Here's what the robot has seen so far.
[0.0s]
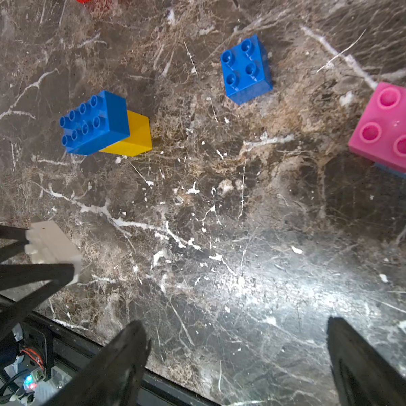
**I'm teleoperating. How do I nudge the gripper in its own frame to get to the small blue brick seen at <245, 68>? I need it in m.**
0.004m to the right, 0.095m up, 0.121m forward.

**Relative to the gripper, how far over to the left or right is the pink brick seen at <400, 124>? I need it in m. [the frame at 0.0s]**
0.078m to the right.

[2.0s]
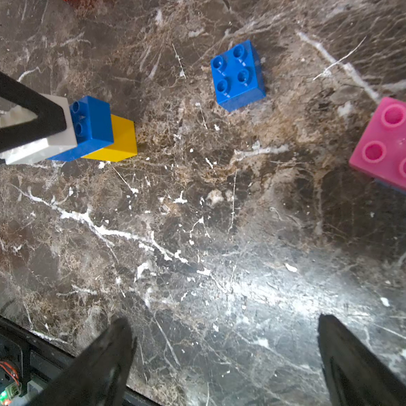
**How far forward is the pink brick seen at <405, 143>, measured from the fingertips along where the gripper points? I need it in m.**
About 0.042m.

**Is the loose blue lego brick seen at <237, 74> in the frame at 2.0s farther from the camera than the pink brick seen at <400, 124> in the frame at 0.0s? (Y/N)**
Y.

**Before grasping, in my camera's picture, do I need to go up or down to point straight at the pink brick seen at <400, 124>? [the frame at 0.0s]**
Up.

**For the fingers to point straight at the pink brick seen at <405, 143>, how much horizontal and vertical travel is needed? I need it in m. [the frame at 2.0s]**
0.080m to the right, 0.061m up.

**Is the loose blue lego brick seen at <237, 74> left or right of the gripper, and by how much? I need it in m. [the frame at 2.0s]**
0.007m to the right.

